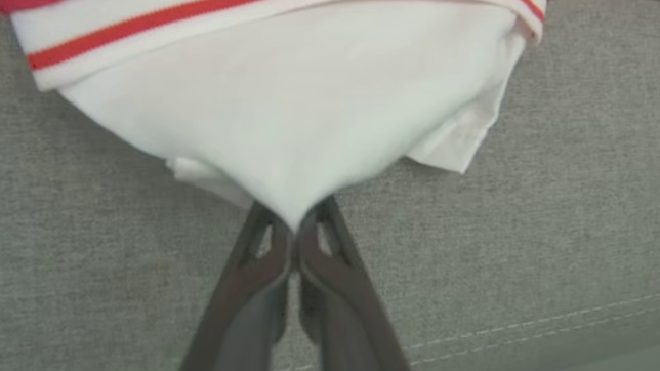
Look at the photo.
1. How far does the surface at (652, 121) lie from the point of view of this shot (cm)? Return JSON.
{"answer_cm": 20.5}
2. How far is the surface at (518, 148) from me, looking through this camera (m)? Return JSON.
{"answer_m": 0.180}
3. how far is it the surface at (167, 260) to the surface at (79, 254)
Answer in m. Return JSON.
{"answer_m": 0.023}
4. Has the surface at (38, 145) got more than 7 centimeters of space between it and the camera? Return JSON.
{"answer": true}
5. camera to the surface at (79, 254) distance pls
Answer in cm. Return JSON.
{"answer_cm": 12.5}
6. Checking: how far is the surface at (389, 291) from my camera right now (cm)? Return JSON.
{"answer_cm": 16.1}
